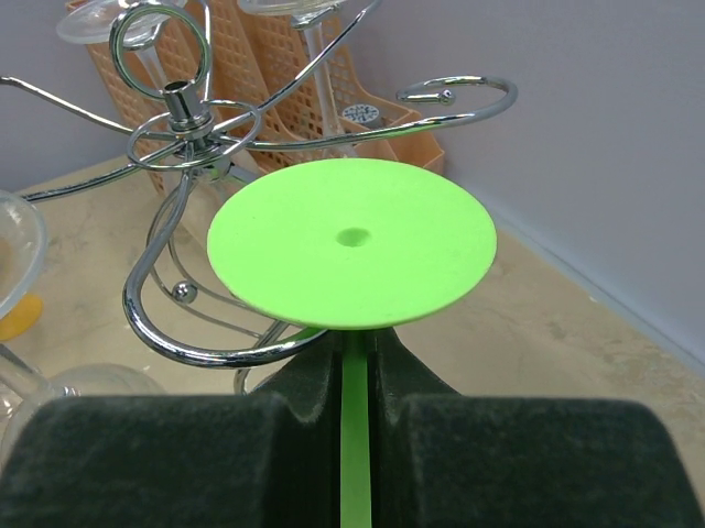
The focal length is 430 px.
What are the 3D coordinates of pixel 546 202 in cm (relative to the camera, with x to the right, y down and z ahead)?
(23.8, -8.5, 54.8)

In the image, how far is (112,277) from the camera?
1.879 ft

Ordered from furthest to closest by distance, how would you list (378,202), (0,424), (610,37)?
(0,424)
(610,37)
(378,202)

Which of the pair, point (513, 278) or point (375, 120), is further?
point (375, 120)

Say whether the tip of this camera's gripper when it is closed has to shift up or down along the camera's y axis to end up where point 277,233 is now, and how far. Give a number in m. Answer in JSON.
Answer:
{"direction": "up", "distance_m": 0.025}

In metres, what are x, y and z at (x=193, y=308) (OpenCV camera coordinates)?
(-0.204, 0.047, 0.530)

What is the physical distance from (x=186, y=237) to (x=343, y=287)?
0.58 metres

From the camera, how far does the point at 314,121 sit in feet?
2.29

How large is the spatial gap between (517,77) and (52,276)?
0.65 m

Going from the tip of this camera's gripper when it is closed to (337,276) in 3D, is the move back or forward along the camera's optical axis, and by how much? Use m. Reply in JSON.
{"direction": "back", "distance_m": 0.051}

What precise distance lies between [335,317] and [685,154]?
43.9 centimetres

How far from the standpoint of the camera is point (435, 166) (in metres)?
0.65

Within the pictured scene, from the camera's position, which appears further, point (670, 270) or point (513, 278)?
point (513, 278)

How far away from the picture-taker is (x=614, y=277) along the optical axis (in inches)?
20.05

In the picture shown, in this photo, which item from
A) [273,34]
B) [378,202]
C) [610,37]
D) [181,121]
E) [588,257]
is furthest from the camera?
[273,34]

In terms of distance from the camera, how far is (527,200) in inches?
22.67

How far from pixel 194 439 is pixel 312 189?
0.328ft

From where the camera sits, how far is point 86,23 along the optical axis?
221 millimetres

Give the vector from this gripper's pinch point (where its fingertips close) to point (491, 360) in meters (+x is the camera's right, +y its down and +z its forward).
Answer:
(0.141, 0.080, 0.308)

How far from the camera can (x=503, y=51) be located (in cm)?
50.4

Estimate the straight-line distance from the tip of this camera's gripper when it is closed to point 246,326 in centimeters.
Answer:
38.4

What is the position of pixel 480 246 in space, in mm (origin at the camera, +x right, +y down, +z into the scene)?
(29, -6, 104)

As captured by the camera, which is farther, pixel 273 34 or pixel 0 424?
pixel 273 34

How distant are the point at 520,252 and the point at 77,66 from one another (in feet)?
2.46

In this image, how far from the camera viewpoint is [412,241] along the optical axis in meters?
0.11

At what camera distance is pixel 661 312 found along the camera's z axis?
0.48m

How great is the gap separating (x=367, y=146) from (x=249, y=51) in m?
0.20
